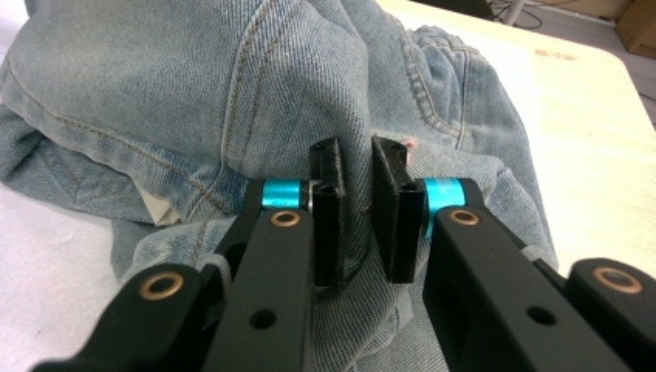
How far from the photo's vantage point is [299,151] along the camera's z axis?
0.114 metres

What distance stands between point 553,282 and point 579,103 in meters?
0.304

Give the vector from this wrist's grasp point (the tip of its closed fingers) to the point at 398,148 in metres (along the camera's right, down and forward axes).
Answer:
(0.014, -0.020, -0.006)

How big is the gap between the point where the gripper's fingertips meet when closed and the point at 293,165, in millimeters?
26

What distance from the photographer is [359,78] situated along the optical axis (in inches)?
4.53

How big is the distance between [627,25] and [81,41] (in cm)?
249.6

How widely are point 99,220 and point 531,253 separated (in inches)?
6.92

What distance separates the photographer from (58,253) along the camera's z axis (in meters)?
0.148

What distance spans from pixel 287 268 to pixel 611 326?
2.15 inches

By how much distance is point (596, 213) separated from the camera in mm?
211

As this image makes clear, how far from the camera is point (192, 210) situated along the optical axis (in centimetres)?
12.6

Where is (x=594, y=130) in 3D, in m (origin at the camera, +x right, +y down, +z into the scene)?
(0.218, -0.045, 0.270)

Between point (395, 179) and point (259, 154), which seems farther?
point (259, 154)

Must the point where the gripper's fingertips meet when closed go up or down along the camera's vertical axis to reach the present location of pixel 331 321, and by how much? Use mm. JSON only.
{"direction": "down", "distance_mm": 33}

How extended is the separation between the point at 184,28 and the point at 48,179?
0.118 meters

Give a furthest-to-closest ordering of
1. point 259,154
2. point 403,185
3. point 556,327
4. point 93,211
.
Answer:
point 93,211, point 259,154, point 403,185, point 556,327

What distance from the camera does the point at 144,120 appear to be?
120 millimetres

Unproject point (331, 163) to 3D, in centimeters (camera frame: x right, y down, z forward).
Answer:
(0.1, -0.7, 9.8)

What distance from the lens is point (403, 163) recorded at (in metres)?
0.105

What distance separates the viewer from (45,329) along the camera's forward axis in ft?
0.426

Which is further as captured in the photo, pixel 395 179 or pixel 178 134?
pixel 178 134

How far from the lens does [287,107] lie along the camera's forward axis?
0.353 feet

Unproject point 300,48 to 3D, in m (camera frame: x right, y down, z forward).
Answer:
(-0.008, -0.043, 0.104)

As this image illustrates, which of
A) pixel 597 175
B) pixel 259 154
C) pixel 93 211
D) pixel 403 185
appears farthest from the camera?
pixel 597 175

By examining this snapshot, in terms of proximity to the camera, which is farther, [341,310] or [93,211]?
[93,211]

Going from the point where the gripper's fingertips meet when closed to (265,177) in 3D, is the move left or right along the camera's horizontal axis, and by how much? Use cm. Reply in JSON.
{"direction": "left", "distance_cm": 3.1}

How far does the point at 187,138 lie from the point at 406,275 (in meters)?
0.086
